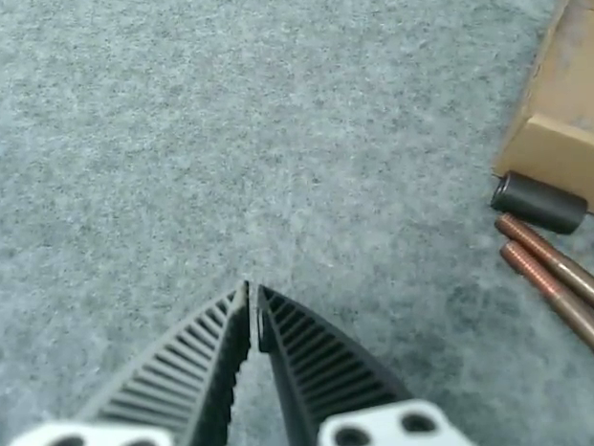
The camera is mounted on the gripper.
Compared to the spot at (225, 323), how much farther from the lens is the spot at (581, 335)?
56 mm.
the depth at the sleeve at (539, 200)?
183 mm.
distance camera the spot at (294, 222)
202 mm.
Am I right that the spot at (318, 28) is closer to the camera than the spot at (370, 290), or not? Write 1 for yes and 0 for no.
0
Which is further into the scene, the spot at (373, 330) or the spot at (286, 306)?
The spot at (373, 330).
